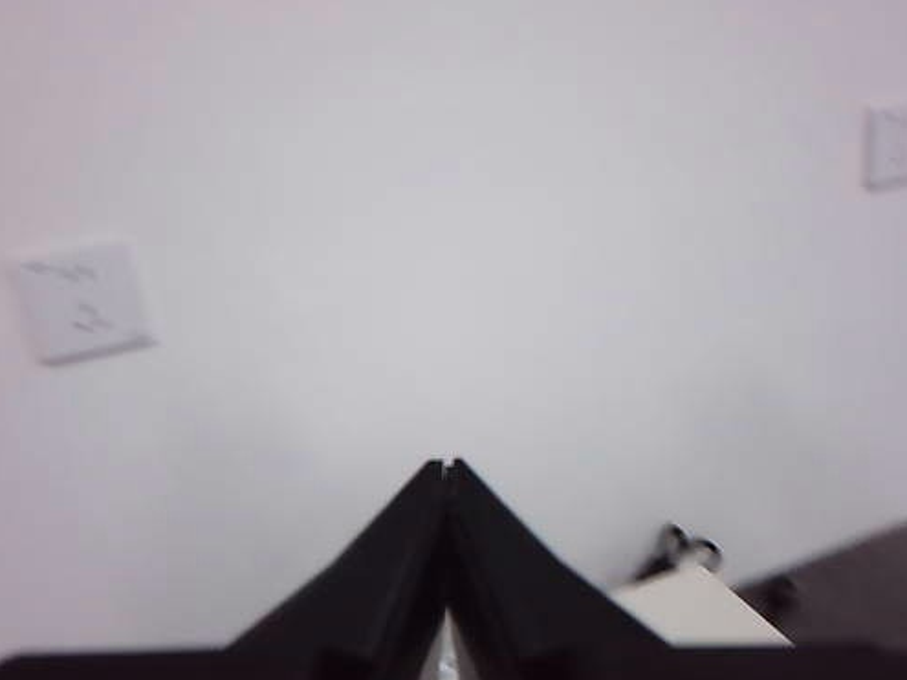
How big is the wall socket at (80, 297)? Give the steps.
Physical size ≈ 8.9 cm
Endpoints: (69, 250), (95, 354)
Size in pixels = sqrt((95 - 69)^2 + (354 - 250)^2) = 107 px
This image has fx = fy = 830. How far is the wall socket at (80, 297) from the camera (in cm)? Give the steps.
Depth = focal length * physical size / size in pixels = 830 * 8.9 / 107 = 69.0 cm
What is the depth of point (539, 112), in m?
0.801
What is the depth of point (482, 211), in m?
0.803
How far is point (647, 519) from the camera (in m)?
0.990
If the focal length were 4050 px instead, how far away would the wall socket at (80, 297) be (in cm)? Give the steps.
Depth = focal length * physical size / size in pixels = 4050 * 8.9 / 107 = 336.9 cm
